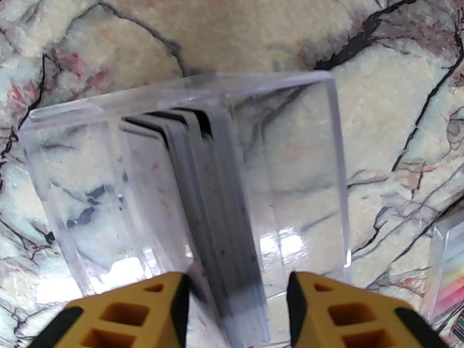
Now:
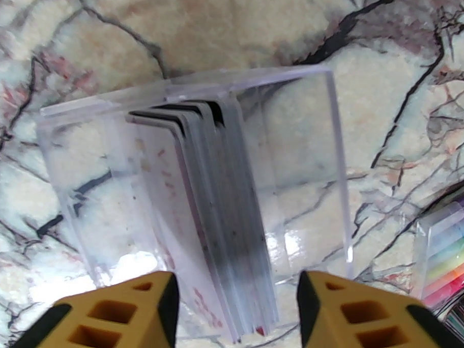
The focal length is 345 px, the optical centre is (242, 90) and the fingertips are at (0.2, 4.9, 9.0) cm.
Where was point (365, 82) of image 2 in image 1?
[388, 83]
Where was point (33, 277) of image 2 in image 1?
[41, 283]
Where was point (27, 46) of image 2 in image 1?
[38, 42]
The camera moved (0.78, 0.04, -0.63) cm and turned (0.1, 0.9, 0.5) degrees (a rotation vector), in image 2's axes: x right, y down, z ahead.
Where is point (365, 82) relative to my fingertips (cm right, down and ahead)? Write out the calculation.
In image 1: (388, 83)
Lens distortion: too large to triangulate
Depth by eye ≈ 17.7 cm
Right of the camera ≈ 6.7 cm
Down from the camera ≈ -0.5 cm
Offset = (right, down, depth) - fingertips = (6.7, -0.5, 17.7) - (0.2, 4.9, 9.0) = (6.5, -5.4, 8.7) cm
Is that point where the fingertips would close? no
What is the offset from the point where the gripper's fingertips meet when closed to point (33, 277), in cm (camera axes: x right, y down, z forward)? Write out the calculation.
In image 1: (41, 283)
Lens distortion: small
Without the rotation = (41, 283) rotated by (-0.1, -0.9, -0.5) degrees = (35, 287)
Shift in y = 287 - 277 = 10 px
Pixels from centre = 287 - 90 = 197 px
Depth = (focal length × move down - pixels from centre × move ahead) / shift = (345 × 0.04 - 197 × (-0.63)) / 10 = (13.8 - (-124.11)) / 10 = 137.91 / 10 = 13.8 cm
Right of the camera ≈ -11.5 cm
Down from the camera ≈ 10.3 cm
Offset = (right, down, depth) - fingertips = (-11.5, 10.3, 13.8) - (0.2, 4.9, 9.0) = (-11.7, 5.4, 4.8) cm
Is that point where the fingertips would close? no
